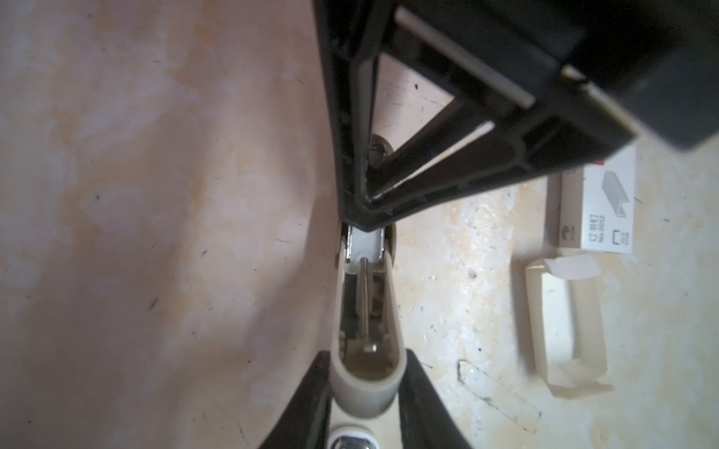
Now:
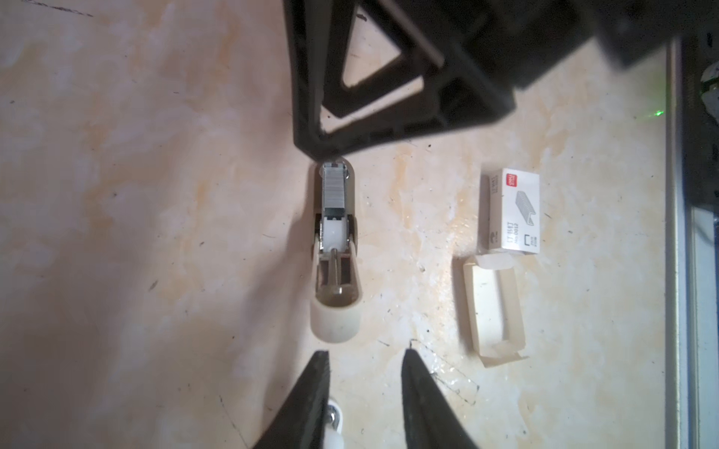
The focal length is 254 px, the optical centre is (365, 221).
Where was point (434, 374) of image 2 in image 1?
[486, 401]
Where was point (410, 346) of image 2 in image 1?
[458, 368]
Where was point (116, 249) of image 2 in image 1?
[106, 262]
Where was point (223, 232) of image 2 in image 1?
[228, 238]
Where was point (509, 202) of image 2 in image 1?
[593, 187]
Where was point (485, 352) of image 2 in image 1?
[554, 378]
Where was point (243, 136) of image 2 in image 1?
[244, 114]
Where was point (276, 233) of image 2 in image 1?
[291, 237]
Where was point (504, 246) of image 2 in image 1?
[585, 246]
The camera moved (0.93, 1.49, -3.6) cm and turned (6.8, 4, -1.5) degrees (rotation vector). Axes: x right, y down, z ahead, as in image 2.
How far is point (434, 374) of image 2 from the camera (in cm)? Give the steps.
Match in image 1: (486, 401)
Lens distortion: small, but non-square pixels can throw off triangulation
Estimated depth ≈ 16.8 cm
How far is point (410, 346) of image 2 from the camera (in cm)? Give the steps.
Match in image 1: (458, 368)
Lens distortion: small, but non-square pixels can throw off triangulation
Estimated depth ≈ 16.8 cm
